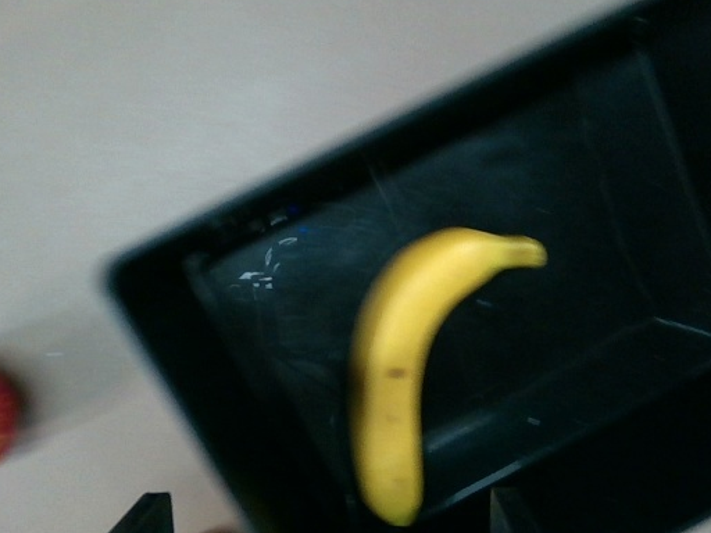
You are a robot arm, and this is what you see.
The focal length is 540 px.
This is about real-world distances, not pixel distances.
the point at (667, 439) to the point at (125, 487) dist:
13.1 inches
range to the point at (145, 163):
12.0 inches
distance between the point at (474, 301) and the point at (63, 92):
10.3 inches
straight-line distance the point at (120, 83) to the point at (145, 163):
1.7 inches
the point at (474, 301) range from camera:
13.0 inches
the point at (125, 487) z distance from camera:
12.7 inches
